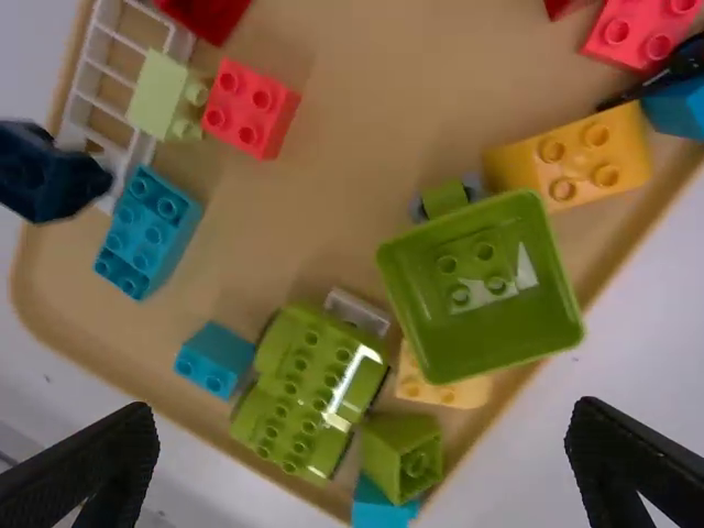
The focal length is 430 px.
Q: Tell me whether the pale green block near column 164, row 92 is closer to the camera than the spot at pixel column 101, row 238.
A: Yep.
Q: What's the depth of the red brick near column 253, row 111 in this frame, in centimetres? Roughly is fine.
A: I'd say 19 cm.
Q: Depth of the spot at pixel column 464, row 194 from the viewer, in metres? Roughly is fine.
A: Roughly 0.18 m.
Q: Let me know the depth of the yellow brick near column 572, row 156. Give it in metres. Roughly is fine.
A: The camera is 0.17 m from the yellow brick near column 572, row 156.
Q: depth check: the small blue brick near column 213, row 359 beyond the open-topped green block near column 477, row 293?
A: Yep.
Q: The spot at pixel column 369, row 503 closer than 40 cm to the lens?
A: Yep.
